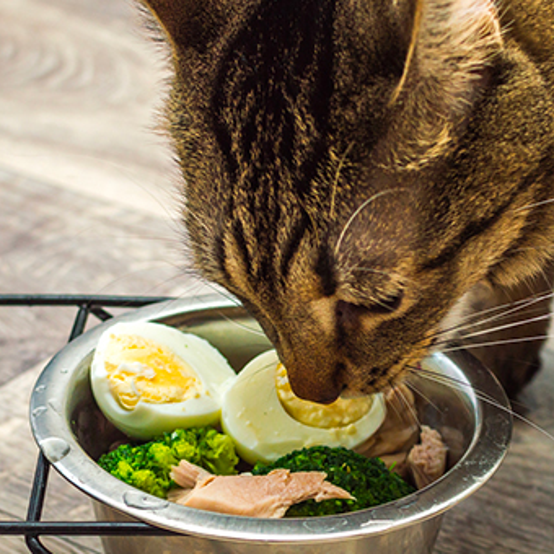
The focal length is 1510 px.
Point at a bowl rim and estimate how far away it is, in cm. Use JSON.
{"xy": [245, 527], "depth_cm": 43.3}
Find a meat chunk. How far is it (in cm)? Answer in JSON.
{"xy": [251, 491], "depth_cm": 46.1}
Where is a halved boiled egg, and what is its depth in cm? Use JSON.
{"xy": [290, 414], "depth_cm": 51.6}
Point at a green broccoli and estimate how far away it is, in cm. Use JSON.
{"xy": [342, 476], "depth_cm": 47.7}
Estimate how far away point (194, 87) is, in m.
0.467
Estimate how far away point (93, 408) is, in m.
0.512
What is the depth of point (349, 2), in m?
0.431
